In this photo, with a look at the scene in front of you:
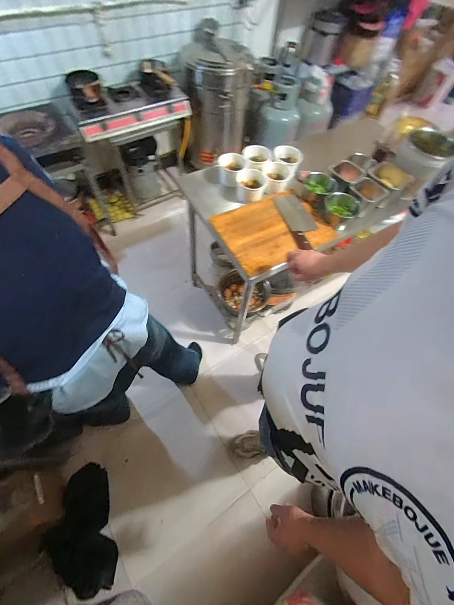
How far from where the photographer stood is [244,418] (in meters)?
1.440

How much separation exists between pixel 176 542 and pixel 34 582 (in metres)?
0.550

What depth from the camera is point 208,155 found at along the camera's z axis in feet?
7.546

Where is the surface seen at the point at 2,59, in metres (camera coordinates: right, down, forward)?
(-1.210, -1.313, 1.407)

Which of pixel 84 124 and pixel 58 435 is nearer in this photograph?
pixel 58 435

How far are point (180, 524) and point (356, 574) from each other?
1.093 meters

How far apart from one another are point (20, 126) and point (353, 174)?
1.700m

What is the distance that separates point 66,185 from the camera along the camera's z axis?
194.9 cm

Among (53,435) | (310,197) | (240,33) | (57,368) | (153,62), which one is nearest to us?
(57,368)

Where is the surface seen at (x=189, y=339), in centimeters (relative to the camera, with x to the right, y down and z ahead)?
(-23.9, 23.6, 164.2)

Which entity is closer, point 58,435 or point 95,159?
point 58,435

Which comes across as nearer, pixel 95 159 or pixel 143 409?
pixel 143 409

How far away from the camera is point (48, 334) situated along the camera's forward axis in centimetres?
49.3

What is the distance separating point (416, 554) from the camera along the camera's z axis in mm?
204

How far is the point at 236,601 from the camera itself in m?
1.068

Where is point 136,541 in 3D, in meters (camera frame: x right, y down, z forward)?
(-0.412, 1.081, 1.181)

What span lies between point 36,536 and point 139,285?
4.435ft

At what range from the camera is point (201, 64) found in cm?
167.4

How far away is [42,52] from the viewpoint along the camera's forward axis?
58.18 inches

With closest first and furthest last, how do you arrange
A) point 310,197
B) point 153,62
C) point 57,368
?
point 57,368 → point 310,197 → point 153,62

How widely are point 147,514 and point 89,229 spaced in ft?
4.458

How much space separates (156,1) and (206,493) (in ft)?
9.042

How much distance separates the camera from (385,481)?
224mm
